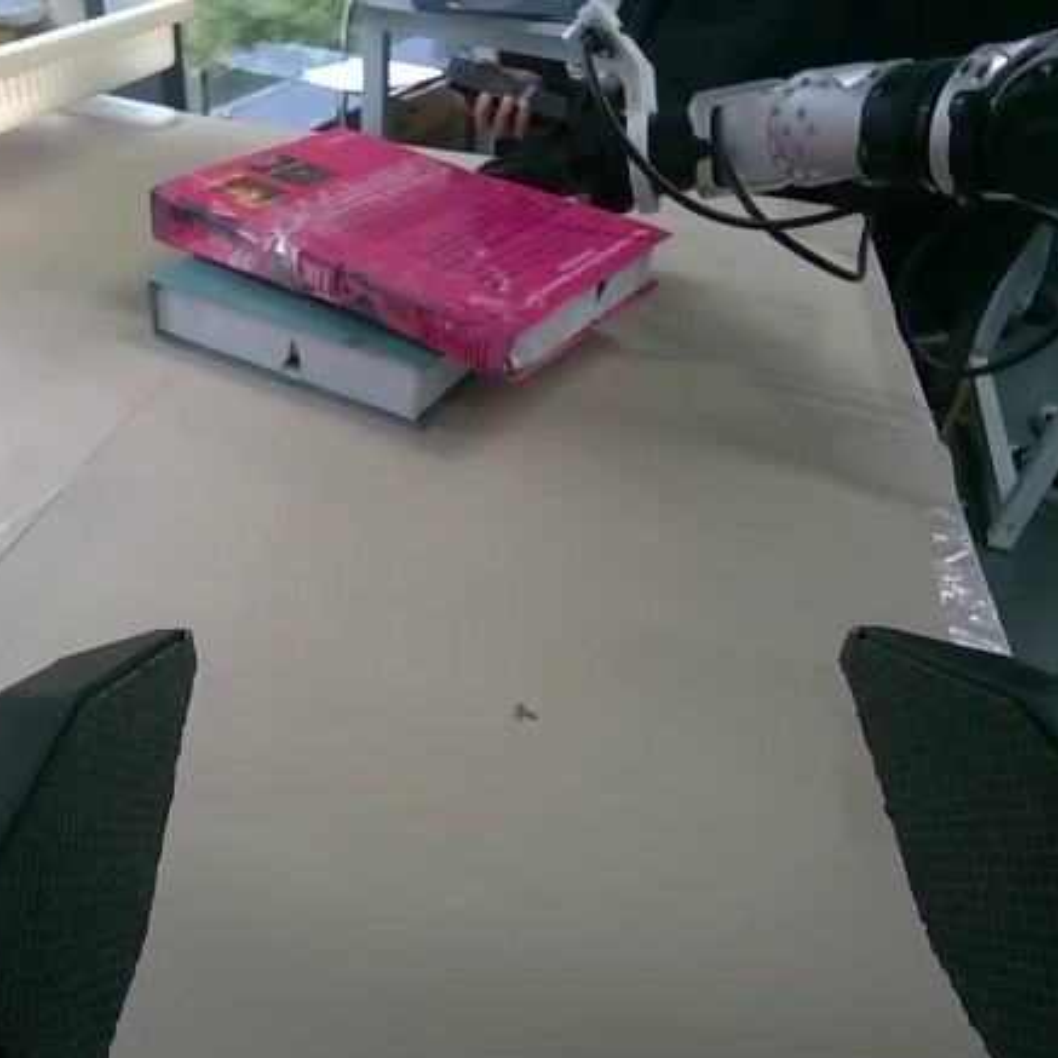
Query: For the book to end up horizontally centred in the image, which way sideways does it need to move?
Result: right
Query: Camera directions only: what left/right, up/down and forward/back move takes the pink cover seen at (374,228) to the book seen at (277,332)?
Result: left by 4.4 cm, down by 5.5 cm and back by 1.7 cm
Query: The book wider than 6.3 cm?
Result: no
